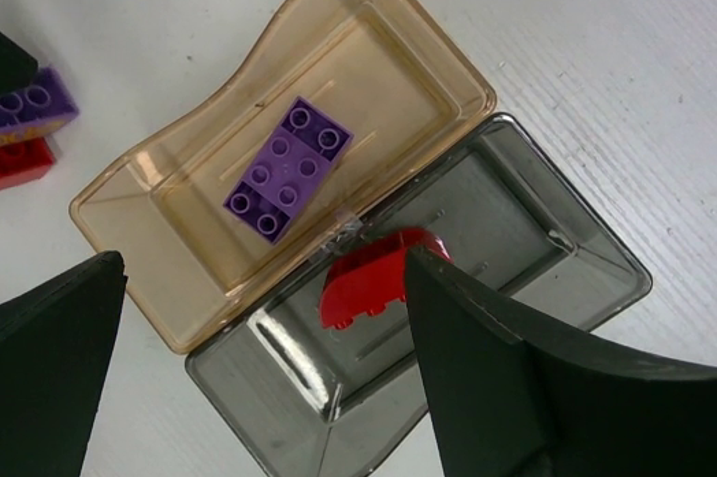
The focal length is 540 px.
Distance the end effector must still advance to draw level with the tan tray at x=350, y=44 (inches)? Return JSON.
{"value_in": 5.4}
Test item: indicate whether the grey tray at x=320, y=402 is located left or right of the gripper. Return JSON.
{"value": "right"}
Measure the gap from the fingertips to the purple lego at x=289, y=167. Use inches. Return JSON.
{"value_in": 4.0}
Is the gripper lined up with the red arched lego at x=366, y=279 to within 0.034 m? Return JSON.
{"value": false}
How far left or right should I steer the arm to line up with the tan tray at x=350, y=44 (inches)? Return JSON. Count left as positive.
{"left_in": -1.5}
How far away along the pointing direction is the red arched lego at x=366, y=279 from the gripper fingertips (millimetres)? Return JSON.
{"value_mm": 37}
